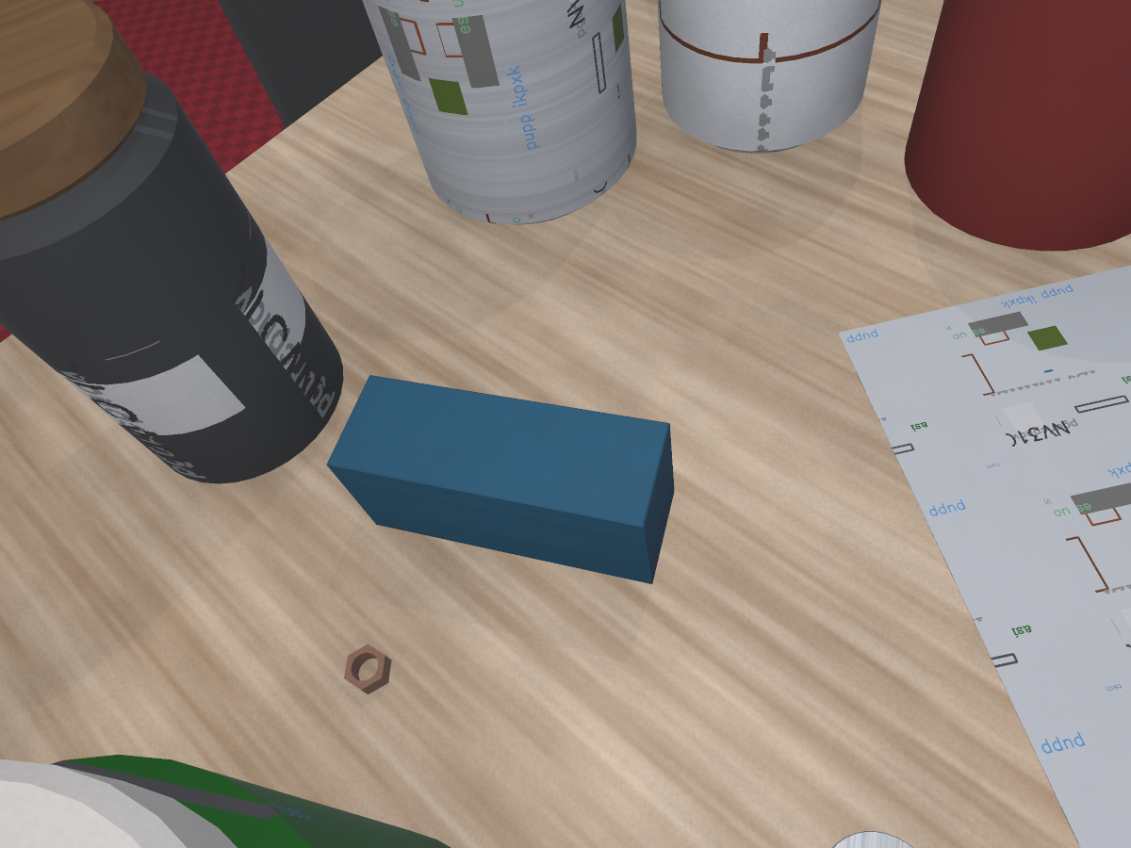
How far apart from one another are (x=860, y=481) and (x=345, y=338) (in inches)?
6.39

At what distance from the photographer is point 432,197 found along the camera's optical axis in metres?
0.287

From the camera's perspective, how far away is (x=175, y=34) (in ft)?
6.640

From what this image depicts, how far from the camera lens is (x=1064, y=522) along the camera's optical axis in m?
0.191

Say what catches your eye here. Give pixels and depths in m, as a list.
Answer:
- block [510, 475]: 0.180 m

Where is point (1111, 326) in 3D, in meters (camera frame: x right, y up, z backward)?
(0.150, 0.027, -0.218)

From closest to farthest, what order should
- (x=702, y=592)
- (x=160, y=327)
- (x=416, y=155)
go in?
(x=160, y=327), (x=702, y=592), (x=416, y=155)

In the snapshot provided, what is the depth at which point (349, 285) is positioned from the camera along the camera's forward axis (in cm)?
26.9

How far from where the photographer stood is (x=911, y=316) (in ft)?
0.751

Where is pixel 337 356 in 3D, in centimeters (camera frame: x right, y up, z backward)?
(-6.9, 2.0, -24.1)

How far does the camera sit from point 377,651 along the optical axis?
7.66 inches

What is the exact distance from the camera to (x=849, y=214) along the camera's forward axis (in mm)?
253

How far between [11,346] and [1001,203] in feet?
1.068

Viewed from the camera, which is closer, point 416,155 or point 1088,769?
point 1088,769

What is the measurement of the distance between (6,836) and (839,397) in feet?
0.651

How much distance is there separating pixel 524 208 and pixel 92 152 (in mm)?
135

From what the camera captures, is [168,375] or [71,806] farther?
[168,375]

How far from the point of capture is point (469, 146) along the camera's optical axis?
240 mm
